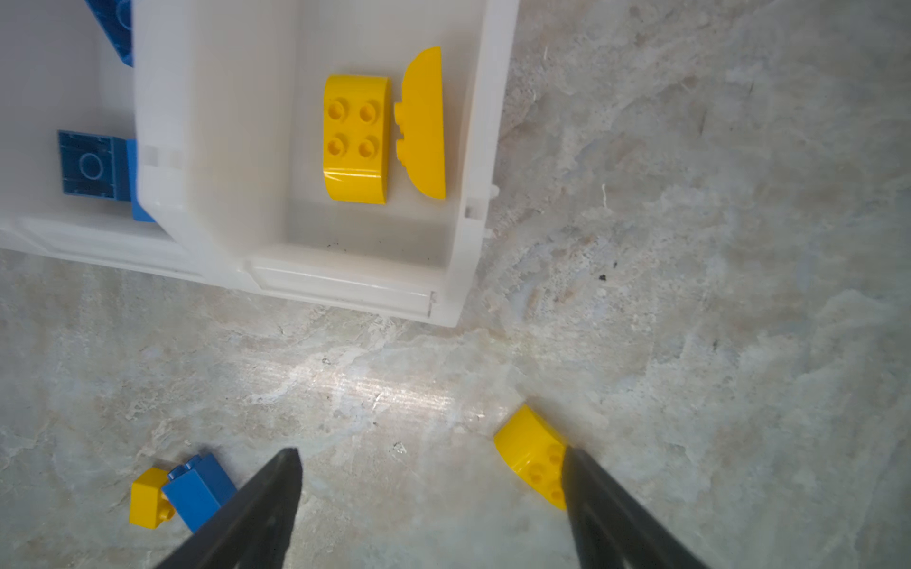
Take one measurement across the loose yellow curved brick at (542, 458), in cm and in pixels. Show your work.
Actual size ≈ 3.3 cm
Opposite edges: (523, 480), (561, 438)
Size in the image = sqrt((561 - 523)^2 + (480 - 438)^2) = 57 px
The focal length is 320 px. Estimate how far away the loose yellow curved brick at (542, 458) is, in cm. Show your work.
Distance from the camera = focal length * actual size / size in the image = 320 * 3.3 / 57 = 18.5 cm
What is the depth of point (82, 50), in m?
0.18
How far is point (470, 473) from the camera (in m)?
0.22
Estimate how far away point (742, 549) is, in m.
0.21
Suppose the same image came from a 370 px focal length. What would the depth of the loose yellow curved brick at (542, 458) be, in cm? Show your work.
Distance from the camera = focal length * actual size / size in the image = 370 * 3.3 / 57 = 21.4 cm
